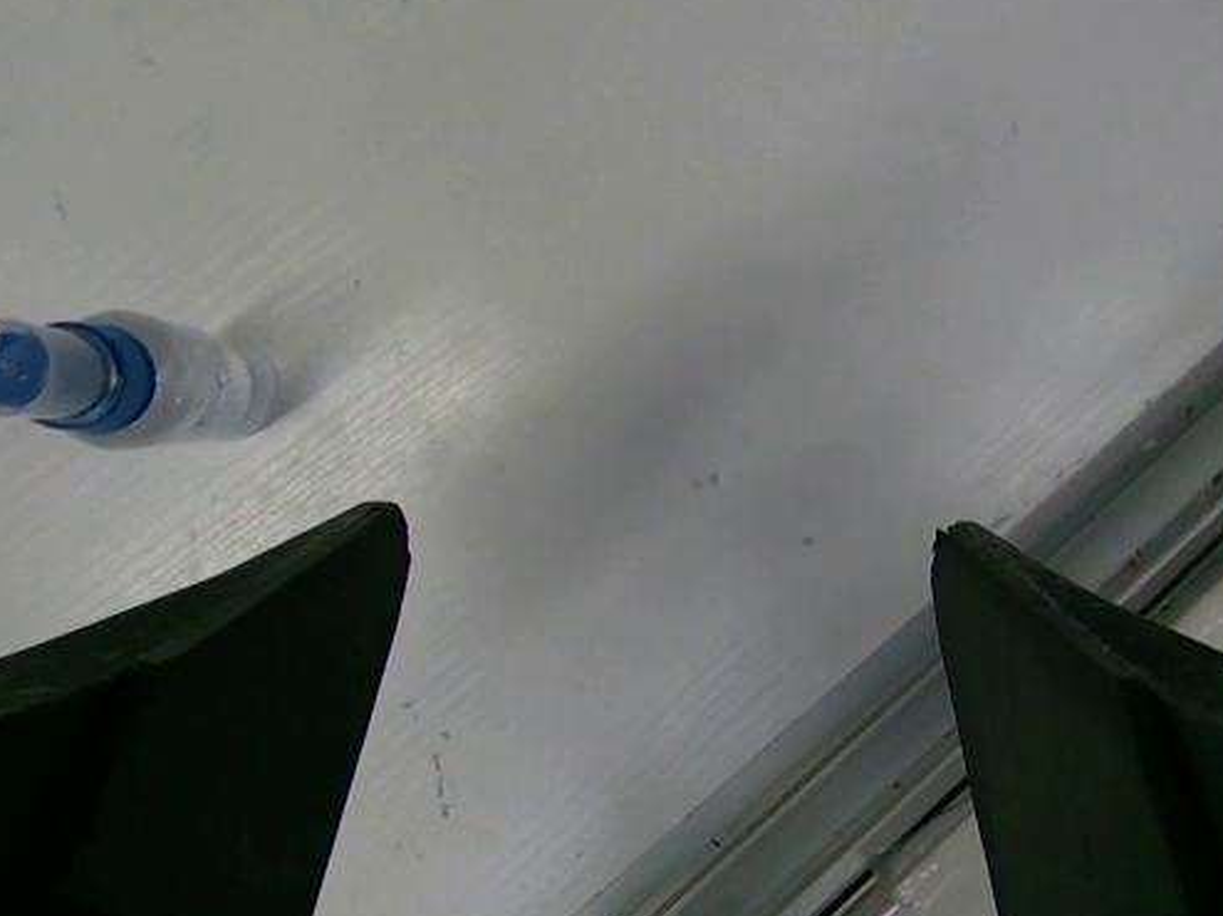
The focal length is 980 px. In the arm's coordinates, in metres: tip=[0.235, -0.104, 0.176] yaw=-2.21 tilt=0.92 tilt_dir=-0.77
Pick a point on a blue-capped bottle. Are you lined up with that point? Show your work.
Blue-capped bottle: at (117, 380)
Spot straight below the gripper: (596, 492)
Gap right in the picture ≈ -0.102 m
Gap up in the picture ≈ 0.026 m
Picture right, in the arm's axes = (cos(yaw), sin(yaw)) = (cos(-2.21), sin(-2.21)) = (-0.597, -0.803)
Picture up, in the arm's axes = (-sin(yaw), cos(yaw)) = (0.803, -0.597)
Move = gap right × picture right + gap up × picture up = -0.102 × (-0.597, -0.803) + 0.026 × (0.803, -0.597) = (0.082, 0.066) m
Goal = tip + move = (0.235, -0.104) + (0.082, 0.066) = (0.317, -0.038) m
Distance to move = √(0.082² + 0.066²) = 0.105 m
Lined up (within 0.02 m)? 0.105 ≥ 0.02, so no
